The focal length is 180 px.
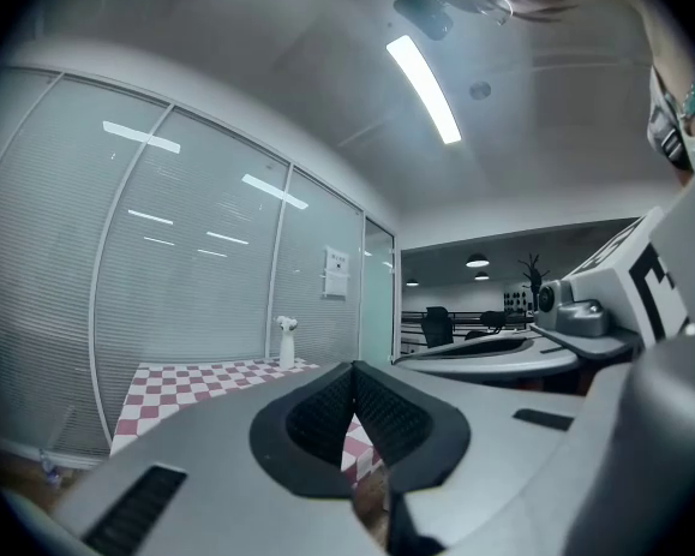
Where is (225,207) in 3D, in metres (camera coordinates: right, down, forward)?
(-0.813, -0.463, 1.017)

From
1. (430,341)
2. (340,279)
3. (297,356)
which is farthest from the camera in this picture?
(430,341)

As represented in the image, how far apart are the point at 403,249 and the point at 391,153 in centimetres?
144.9

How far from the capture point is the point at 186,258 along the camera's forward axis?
0.844 m

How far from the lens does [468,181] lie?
2179mm

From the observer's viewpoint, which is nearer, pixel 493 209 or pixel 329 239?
pixel 329 239

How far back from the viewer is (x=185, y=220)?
831 mm

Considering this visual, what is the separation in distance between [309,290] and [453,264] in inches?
179.16

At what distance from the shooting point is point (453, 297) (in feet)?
16.750

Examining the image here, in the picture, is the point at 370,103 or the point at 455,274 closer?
the point at 370,103

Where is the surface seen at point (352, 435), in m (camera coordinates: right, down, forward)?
(0.015, 0.502, 0.477)

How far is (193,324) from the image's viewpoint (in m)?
0.857

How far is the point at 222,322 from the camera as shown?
989mm

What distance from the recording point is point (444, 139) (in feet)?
4.632

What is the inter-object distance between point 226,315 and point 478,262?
165.87 inches

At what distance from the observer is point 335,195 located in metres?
1.824

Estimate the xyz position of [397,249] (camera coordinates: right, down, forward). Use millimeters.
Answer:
(818, -464, 2847)

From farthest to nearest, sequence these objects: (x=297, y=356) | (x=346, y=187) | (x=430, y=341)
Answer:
1. (x=430, y=341)
2. (x=346, y=187)
3. (x=297, y=356)

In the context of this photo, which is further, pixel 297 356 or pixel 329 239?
pixel 329 239

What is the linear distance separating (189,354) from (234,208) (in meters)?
0.969

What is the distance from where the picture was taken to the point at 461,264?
4.575 m

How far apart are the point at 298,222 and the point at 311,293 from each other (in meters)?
0.617

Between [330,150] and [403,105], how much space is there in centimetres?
94.3
